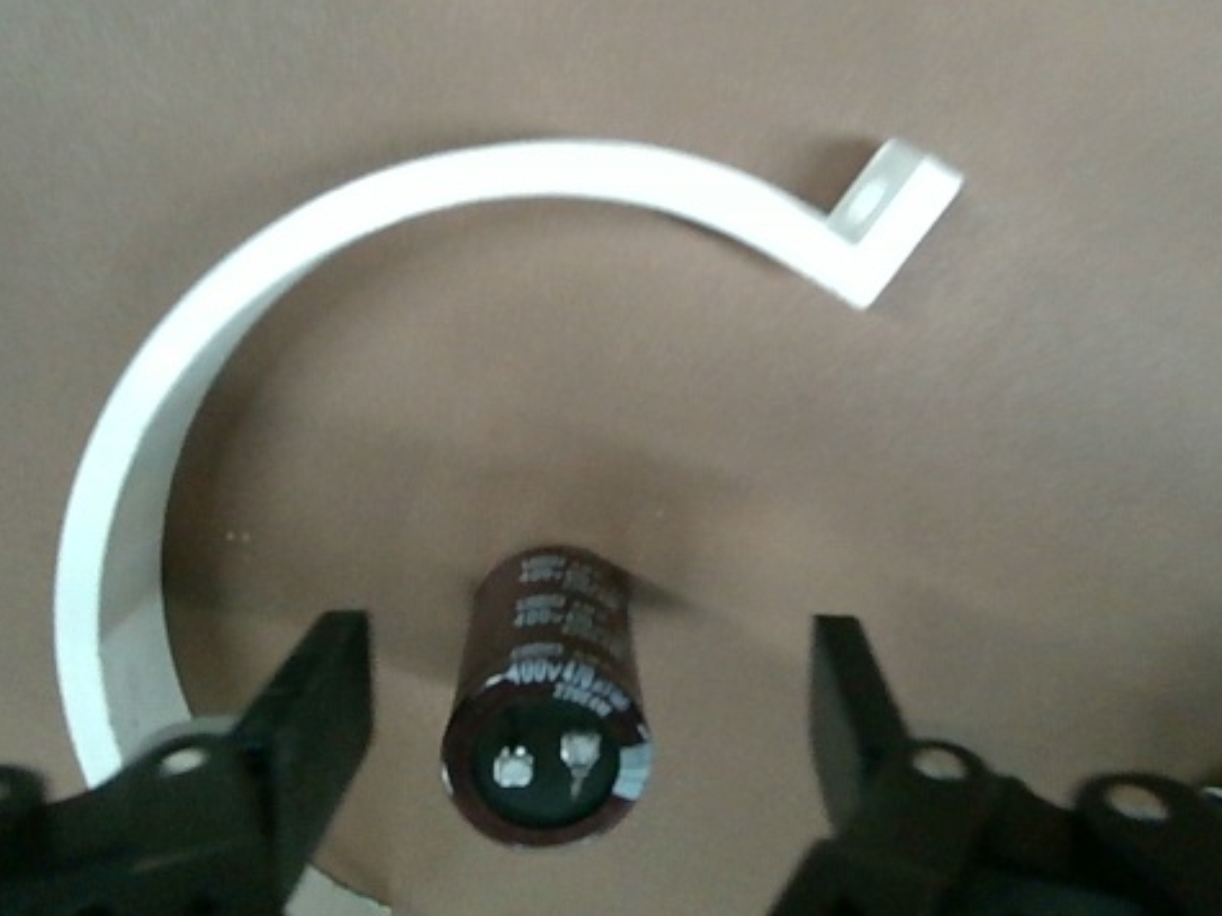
If the white curved clamp at (304, 243) were turned to face toward the capacitor at (551, 696), which way would it face in the image, right or left?
right
Scanning the photo from the right edge inward, does the white curved clamp at (304, 243) show up later than the capacitor at (551, 696)?
yes
